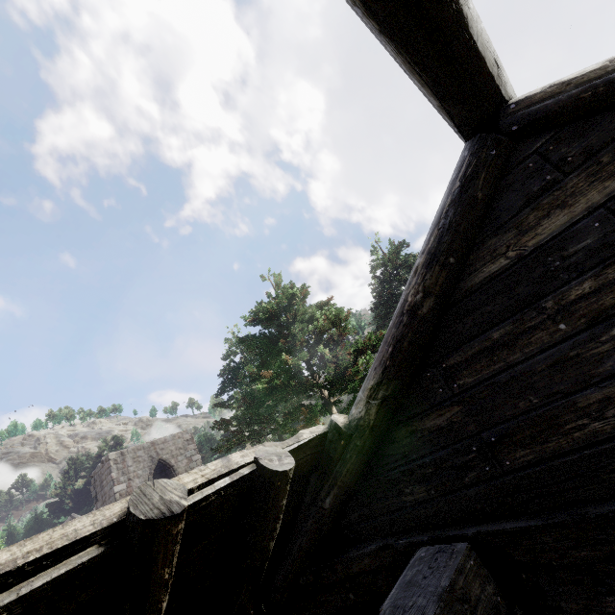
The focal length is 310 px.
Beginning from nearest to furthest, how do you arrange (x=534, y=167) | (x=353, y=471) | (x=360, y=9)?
(x=360, y=9), (x=534, y=167), (x=353, y=471)

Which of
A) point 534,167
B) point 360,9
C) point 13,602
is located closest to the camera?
point 13,602

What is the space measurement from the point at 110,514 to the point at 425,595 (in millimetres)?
1754

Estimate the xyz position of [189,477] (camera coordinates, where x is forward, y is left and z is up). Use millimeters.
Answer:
(1905, 729, -1051)

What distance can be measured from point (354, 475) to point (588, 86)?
3367 mm

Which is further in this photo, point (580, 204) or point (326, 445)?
point (326, 445)

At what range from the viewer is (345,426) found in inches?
112

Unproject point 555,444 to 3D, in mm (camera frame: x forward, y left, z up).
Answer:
(2014, -1627, -897)

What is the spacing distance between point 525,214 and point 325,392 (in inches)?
346

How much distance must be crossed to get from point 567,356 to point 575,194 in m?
1.09

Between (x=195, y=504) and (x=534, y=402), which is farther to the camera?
(x=534, y=402)

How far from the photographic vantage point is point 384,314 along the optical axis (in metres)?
17.6

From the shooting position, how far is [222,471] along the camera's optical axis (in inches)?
80.0

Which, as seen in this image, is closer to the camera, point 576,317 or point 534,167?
point 576,317

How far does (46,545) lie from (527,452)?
2.75 m

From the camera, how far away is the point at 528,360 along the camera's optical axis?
2.15 meters

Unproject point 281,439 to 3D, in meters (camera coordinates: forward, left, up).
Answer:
(17.53, 1.51, -7.53)

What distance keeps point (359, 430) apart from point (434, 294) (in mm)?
1355

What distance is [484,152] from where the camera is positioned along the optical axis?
7.62 ft

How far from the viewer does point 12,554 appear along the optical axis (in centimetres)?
126

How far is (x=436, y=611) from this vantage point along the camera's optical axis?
1.56m

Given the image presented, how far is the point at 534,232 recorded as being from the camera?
2195 millimetres

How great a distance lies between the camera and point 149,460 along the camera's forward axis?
2178cm
